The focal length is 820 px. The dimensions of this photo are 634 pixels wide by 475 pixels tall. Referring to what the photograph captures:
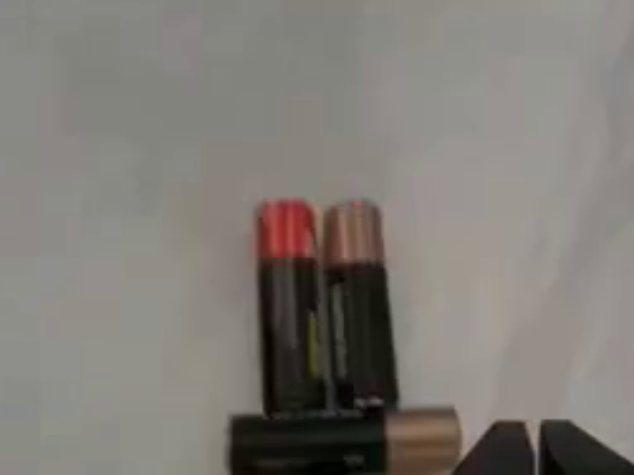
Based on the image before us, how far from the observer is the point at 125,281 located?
0.197 m

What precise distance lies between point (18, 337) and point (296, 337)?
0.061 meters

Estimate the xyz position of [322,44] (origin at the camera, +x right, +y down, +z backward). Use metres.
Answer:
(0.002, -0.053, -0.234)

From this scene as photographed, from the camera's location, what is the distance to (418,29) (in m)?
0.239

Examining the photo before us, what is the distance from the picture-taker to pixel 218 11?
23.7cm

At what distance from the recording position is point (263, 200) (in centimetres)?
21.0

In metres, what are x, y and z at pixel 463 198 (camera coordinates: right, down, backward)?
(0.039, -0.010, -0.213)

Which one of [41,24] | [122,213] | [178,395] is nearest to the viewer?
[178,395]

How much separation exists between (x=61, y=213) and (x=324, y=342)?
71 mm

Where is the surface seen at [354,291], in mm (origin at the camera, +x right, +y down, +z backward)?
(9, 12, -186)

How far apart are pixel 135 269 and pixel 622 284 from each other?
0.396 ft

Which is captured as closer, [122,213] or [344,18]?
[122,213]

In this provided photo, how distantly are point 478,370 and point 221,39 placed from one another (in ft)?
0.371

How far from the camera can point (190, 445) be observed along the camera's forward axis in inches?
7.07

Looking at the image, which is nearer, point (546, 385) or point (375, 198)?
point (546, 385)

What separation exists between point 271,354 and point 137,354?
31mm

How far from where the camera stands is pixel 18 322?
191 mm

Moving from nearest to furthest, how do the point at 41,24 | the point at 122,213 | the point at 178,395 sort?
1. the point at 178,395
2. the point at 122,213
3. the point at 41,24

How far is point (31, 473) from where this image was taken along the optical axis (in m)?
0.175

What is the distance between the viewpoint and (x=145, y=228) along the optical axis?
0.669 ft

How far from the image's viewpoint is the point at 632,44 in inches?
9.57

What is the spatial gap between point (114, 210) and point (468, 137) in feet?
0.304
